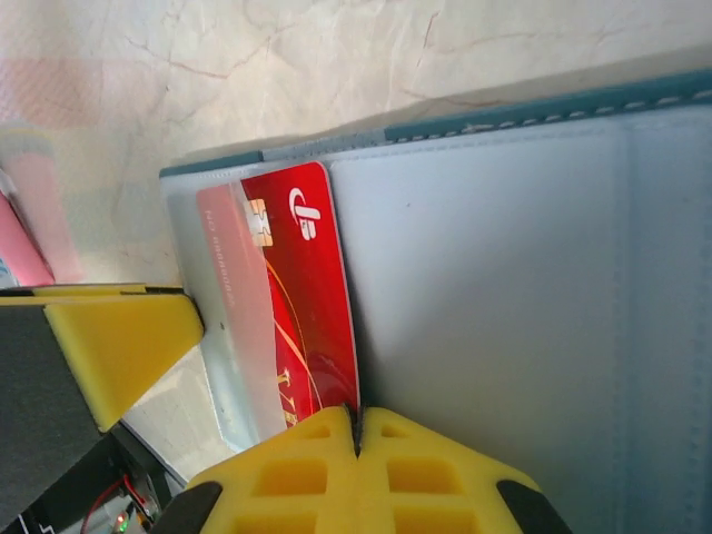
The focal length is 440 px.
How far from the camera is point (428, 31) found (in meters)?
0.069

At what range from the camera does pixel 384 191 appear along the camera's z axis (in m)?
0.080

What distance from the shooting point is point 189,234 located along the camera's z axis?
0.143 metres

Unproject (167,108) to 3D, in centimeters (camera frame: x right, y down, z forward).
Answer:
(-5.8, -5.1, 13.8)

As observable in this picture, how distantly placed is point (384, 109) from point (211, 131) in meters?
0.064

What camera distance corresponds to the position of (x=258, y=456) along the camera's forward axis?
7.0cm

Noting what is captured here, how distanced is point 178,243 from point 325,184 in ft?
0.284

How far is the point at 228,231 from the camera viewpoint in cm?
12.0

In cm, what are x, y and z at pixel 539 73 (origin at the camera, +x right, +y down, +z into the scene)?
(2.6, -2.7, 6.0)

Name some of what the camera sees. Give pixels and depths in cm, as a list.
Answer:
- red credit card (313, 289): 9.8 cm

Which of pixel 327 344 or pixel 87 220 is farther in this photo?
pixel 87 220

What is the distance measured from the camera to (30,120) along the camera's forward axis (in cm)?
26.7

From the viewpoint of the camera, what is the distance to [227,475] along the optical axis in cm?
6.4

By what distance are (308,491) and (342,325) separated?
3.4cm

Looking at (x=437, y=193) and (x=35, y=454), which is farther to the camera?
(x=35, y=454)

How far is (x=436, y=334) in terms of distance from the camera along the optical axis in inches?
3.25

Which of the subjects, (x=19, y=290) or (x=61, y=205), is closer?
(x=19, y=290)

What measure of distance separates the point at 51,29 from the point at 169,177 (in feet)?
0.366
